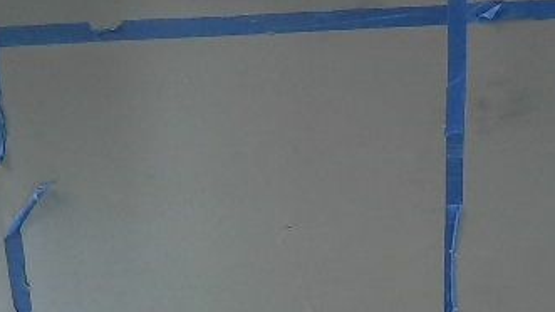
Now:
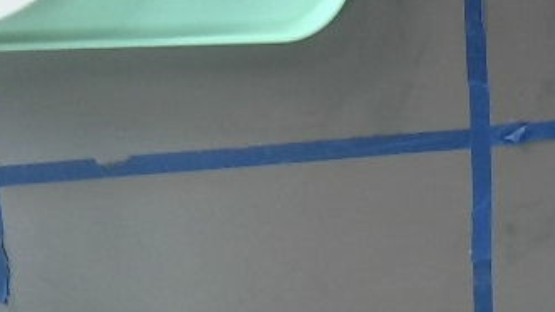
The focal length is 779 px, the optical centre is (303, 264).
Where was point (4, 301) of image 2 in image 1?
[0, 158]
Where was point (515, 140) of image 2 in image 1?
[490, 17]
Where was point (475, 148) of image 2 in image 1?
[451, 24]
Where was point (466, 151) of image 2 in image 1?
[443, 27]
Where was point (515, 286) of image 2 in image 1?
[485, 160]
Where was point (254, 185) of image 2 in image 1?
[240, 53]
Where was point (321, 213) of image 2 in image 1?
[303, 83]
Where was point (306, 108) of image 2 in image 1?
out of view
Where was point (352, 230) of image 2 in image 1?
[333, 101]
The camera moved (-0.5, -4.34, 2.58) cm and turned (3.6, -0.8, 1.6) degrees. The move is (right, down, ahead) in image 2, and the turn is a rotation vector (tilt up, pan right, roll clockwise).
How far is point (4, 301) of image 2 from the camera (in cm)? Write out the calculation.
Match in image 1: (0, 158)
Lens distortion: small
Corrected for the turn = (0, 158) rotated by (-3.6, 0.8, -1.6) degrees = (12, 216)
Parallax in y = 216 - 301 = -85 px
Pixels from centre = 216 - 264 = -48 px
Depth = (focal length × move down - pixels from centre × move ahead) / parallax = (779 × (-4.34) - (-48) × 2.58) / (-85) = (-3380.86 - (-123.84)) / (-85) = -3257.02 / (-85) = 38.3 cm
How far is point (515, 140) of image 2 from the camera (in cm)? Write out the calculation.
Match in image 1: (490, 17)
Lens distortion: small
Corrected for the turn = (490, 17) rotated by (-3.6, 0.8, -1.6) degrees = (492, 64)
Parallax in y = 64 - 140 = -76 px
Pixels from centre = 64 - 264 = -200 px
Depth = (focal length × move down - pixels from centre × move ahead) / parallax = (779 × (-4.34) - (-200) × 2.58) / (-76) = (-3380.86 - (-516)) / (-76) = -2864.86 / (-76) = 37.7 cm
